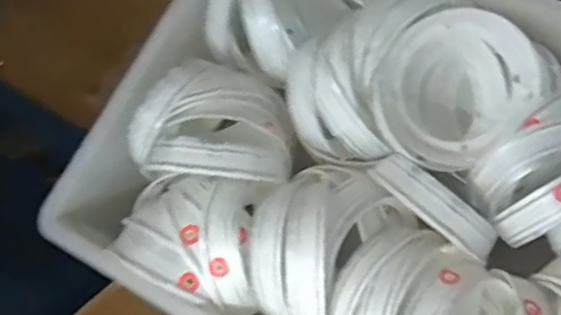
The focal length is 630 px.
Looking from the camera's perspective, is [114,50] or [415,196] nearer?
[415,196]

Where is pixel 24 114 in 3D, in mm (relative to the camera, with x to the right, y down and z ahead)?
(-659, -113, 1666)

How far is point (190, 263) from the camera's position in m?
0.622

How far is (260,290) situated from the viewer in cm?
61.8

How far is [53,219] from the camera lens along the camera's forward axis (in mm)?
680

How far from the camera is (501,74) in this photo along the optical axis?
66.5cm

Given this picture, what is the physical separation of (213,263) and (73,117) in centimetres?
64.1

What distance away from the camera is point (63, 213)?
0.679 meters

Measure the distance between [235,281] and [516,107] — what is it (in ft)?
1.110

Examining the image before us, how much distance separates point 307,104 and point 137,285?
0.832 feet

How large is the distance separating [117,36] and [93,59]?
0.193 ft

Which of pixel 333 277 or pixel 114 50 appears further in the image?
pixel 114 50

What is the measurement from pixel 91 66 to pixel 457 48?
27.54 inches

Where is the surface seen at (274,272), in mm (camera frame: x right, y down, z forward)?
(-5, 110, 604)

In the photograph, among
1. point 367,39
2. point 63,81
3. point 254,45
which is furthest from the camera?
point 63,81

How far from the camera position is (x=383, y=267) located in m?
0.588

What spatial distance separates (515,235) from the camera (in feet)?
2.110

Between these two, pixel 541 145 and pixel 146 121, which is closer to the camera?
pixel 541 145

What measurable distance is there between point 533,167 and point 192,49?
41.9 cm

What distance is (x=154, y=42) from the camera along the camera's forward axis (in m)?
0.745

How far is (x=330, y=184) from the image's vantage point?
64.6 centimetres

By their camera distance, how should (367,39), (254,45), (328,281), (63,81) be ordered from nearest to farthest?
(328,281) → (367,39) → (254,45) → (63,81)

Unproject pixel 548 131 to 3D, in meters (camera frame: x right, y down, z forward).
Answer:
(0.266, -0.026, 0.610)
